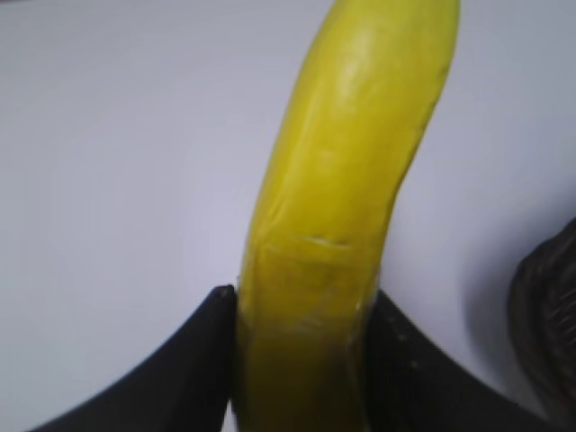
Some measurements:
Question: Which of the spot at pixel (316, 364) and the spot at pixel (532, 72) is the camera farther from?
A: the spot at pixel (316, 364)
B: the spot at pixel (532, 72)
Answer: B: the spot at pixel (532, 72)

Question: Could you work out the distance between the spot at pixel (430, 306) and the spot at pixel (13, 376)?
A: 61.5 centimeters
B: 28.1 centimeters
Answer: B: 28.1 centimeters

Question: For this image, determine the depth of the spot at pixel (13, 376).
A: 129.6 centimeters
B: 29.8 centimeters
C: 48.7 centimeters
D: 79.4 centimeters
Answer: B: 29.8 centimeters

